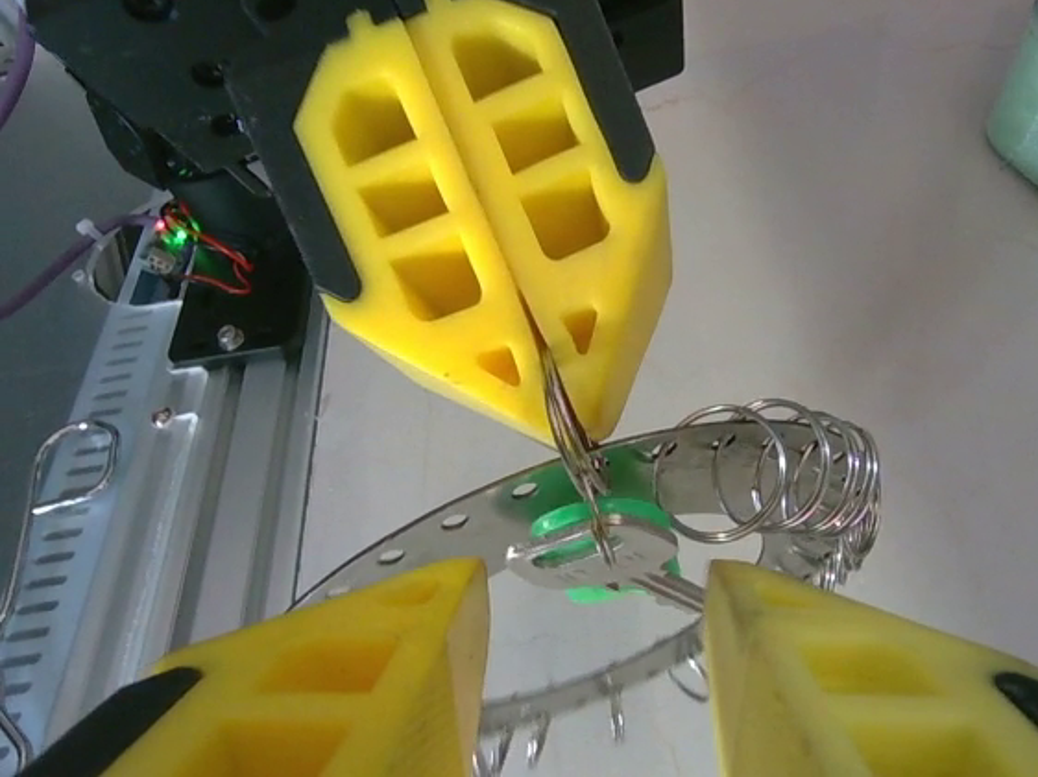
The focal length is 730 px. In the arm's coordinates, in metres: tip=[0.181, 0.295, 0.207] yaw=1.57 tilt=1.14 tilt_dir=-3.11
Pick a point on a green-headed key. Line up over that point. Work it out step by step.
Green-headed key: at (595, 549)
Spot straight below the gripper: below the image
Offset right in the image: about -0.002 m
Offset up in the image: about 0.012 m
Image right, in the arm's axes = (cos(yaw), sin(yaw)) = (cos(1.57), sin(1.57)) = (0.001, 1.000)
Image up, in the arm's axes = (-sin(yaw), cos(yaw)) = (-1.000, 0.001)
Move = offset right * image right + offset up * image up = -0.002 * (0.001, 1.000) + 0.012 * (-1.000, 0.001) = (-0.012, -0.002) m
Target = tip + move = (0.181, 0.295) + (-0.012, -0.002) = (0.169, 0.293) m
Length of the move = sqrt((-0.012)^2 + (-0.002)^2) = 0.012 m
Lined up before moving (within 0.02 m)? 0.012 < 0.02, so yes
